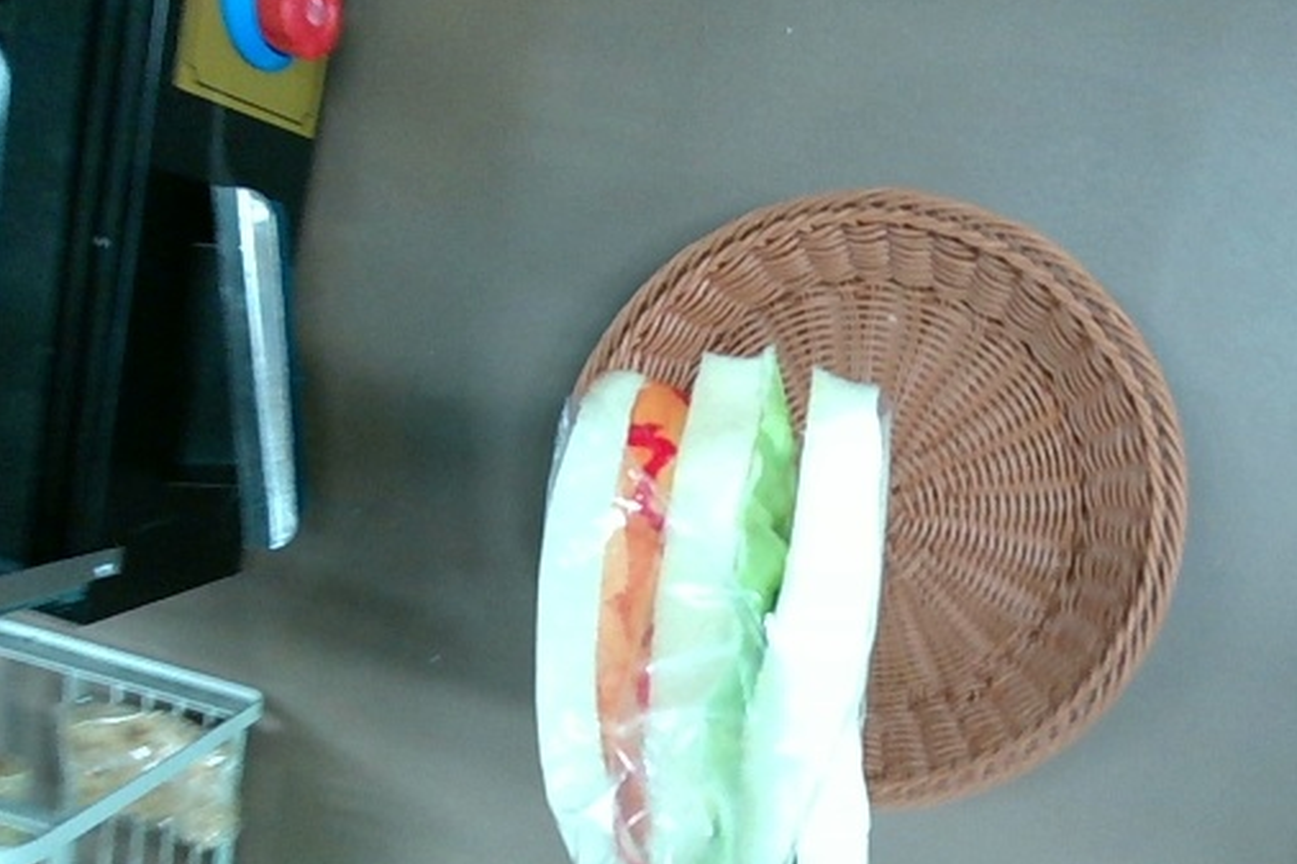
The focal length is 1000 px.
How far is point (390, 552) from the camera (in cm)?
55.7
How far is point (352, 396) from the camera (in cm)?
53.6
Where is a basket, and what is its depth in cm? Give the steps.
Pixel: (1039, 455)
Edges: (757, 214), (1106, 708)
Span in the image = sqrt((1106 - 757)**2 + (708 - 214)**2) = 605 px
Physical span ~ 28.0 cm
Distance = focal length * physical span / span in the image = 1000 * 28.0 / 605 = 46.3 cm
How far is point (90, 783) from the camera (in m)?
0.56
